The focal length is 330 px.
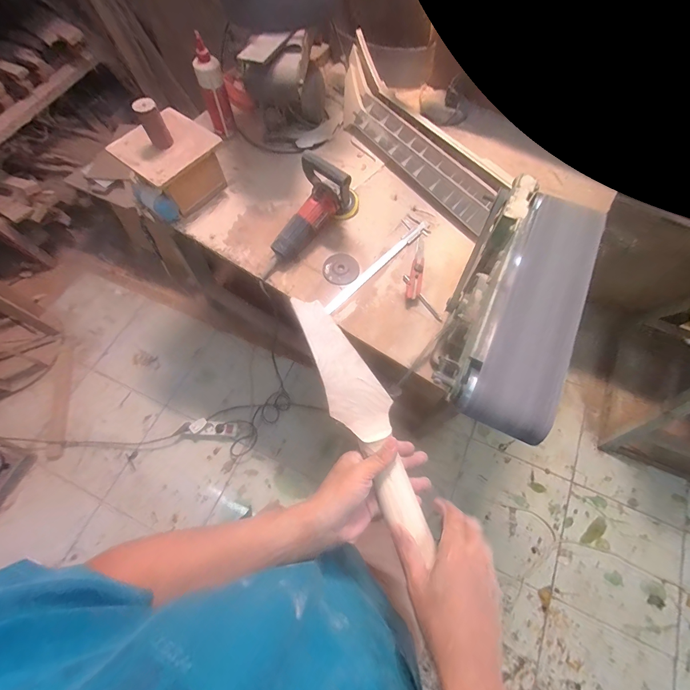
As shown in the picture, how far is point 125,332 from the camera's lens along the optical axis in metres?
1.50

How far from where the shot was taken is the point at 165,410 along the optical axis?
1372 mm

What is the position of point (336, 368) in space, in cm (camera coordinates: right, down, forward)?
(-1.1, 2.9, 42.5)

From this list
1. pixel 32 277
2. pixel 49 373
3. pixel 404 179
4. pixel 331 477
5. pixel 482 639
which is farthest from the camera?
pixel 32 277

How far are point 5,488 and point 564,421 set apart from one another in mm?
2152

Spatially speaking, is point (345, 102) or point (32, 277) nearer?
point (345, 102)

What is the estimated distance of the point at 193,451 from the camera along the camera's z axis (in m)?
1.31

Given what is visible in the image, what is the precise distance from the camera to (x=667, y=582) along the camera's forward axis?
1.12 meters

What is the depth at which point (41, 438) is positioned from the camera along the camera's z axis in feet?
4.36

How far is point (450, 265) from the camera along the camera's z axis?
0.80 meters

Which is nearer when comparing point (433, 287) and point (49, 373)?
point (433, 287)

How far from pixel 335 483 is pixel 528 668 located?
4.066ft

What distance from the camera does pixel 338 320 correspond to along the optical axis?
759 millimetres

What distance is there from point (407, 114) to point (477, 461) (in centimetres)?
120.7

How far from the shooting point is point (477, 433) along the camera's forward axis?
1.32 meters

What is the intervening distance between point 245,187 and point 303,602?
92.6 cm

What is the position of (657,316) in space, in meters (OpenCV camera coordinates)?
(1.214, -0.112, 1.299)

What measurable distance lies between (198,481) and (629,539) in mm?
1582

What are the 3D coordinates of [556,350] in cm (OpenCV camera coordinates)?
(28.3, 0.8, 44.6)

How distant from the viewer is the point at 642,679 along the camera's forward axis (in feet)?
3.41

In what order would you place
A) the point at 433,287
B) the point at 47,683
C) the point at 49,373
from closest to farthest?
the point at 47,683 → the point at 433,287 → the point at 49,373

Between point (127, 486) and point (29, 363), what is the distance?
2.402ft

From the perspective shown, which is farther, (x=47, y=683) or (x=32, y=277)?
(x=32, y=277)
